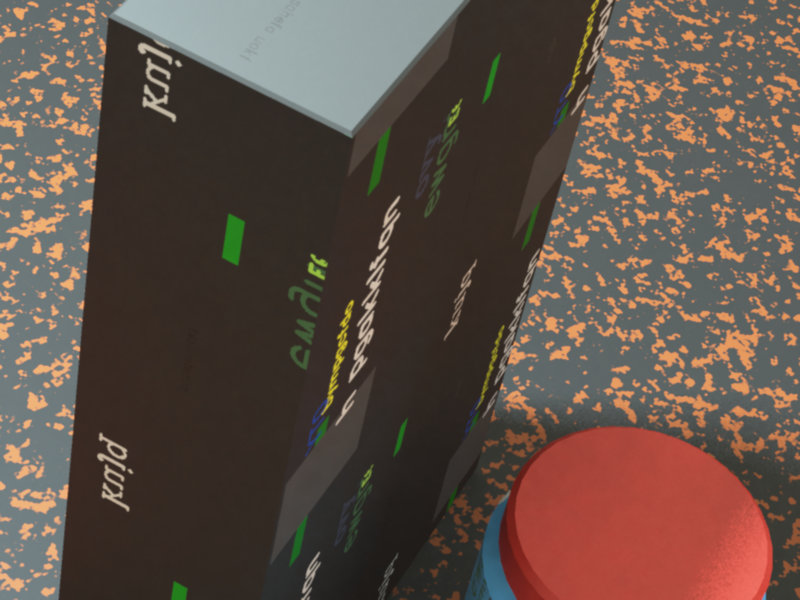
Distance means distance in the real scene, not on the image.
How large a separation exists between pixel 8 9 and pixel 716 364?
30.5cm

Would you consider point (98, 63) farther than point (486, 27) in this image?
Yes

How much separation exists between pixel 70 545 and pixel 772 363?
12.80 inches

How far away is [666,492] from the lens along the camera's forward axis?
0.64 m

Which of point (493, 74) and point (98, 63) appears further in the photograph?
point (98, 63)

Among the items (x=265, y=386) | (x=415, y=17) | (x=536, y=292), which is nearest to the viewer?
(x=415, y=17)

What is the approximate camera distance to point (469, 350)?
2.208 ft

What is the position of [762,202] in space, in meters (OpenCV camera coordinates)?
(0.139, -0.037, 0.893)

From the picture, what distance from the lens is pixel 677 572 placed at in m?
0.62

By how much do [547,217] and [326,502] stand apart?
0.453ft

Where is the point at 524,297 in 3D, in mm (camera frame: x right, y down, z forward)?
(38, -1, 715)

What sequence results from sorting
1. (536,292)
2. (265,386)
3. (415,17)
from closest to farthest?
(415,17)
(265,386)
(536,292)

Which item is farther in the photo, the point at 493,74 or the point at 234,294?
the point at 493,74

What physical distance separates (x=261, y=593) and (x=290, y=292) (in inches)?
4.23

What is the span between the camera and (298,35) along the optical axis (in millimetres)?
473

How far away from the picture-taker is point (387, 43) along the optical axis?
476mm

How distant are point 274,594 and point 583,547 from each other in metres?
0.09

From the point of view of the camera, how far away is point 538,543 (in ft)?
2.02

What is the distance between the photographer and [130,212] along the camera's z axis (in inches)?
19.87

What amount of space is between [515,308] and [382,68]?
9.73 inches

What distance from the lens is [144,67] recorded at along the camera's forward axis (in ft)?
1.55

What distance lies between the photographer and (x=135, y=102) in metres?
0.48

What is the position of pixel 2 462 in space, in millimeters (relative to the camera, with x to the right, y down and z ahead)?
(-129, 53, 755)
